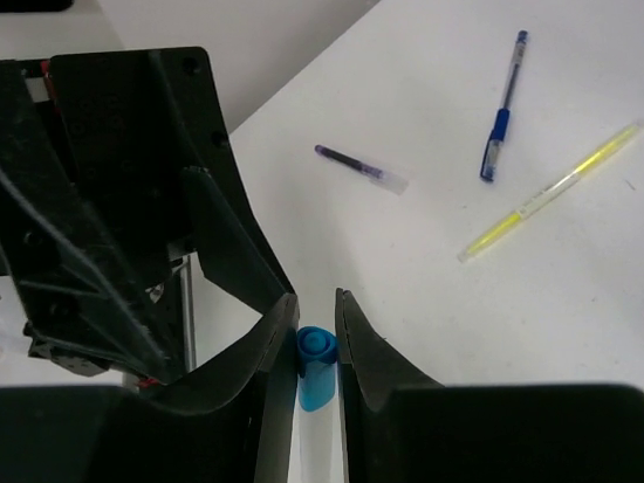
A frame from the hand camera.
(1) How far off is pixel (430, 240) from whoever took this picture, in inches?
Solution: 15 in.
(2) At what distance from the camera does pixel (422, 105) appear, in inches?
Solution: 18 in.
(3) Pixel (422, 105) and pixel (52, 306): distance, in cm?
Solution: 37 cm.
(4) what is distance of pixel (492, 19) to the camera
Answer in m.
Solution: 0.43 m.
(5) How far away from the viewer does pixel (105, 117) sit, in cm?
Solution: 19 cm.
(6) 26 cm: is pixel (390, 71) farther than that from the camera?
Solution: Yes.
